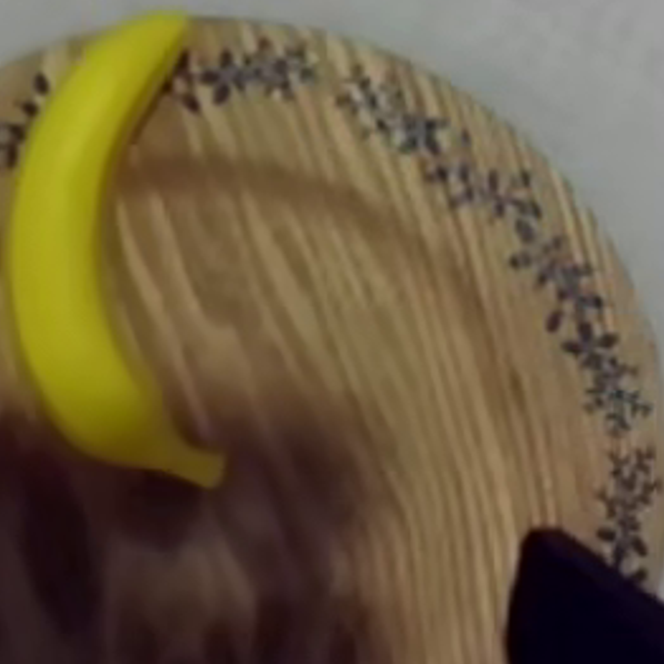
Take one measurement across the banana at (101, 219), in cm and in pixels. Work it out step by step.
Real size: about 14.1 cm
Endpoints: (87, 45), (121, 464)
Size in the image = sqrt((121 - 87)^2 + (464 - 45)^2) = 420 px
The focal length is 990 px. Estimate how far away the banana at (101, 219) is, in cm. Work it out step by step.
Depth = focal length * real size / size in the image = 990 * 14.1 / 420 = 33.2 cm
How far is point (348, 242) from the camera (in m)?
0.331
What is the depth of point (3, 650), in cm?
32.9
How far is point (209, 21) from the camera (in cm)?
33.5
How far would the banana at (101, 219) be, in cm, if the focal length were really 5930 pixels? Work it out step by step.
Depth = focal length * real size / size in the image = 5930 * 14.1 / 420 = 199.1 cm
